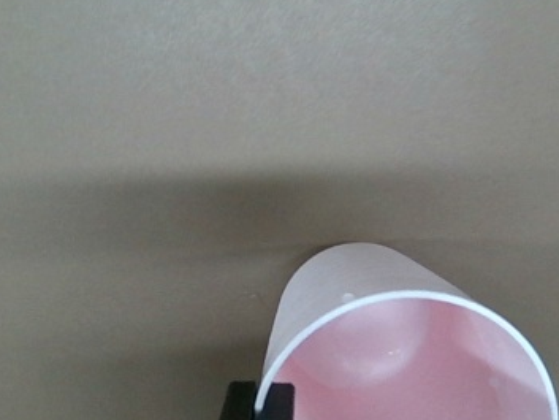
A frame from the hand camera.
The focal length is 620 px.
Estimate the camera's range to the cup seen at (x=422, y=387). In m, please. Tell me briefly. It's about 0.217 m away.
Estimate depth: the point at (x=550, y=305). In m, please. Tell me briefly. The depth is 0.237 m.
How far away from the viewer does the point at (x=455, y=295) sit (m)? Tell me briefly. 0.145 m or so.
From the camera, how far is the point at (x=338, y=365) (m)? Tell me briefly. Roughly 0.236 m from the viewpoint.
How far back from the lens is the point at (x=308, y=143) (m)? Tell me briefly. 0.224 m or so.
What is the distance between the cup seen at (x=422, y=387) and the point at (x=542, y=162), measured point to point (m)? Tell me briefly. It comes to 0.094 m.
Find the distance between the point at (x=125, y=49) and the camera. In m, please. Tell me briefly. That's 0.217 m.
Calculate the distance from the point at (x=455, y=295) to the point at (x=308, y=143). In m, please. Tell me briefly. Roughly 0.096 m.
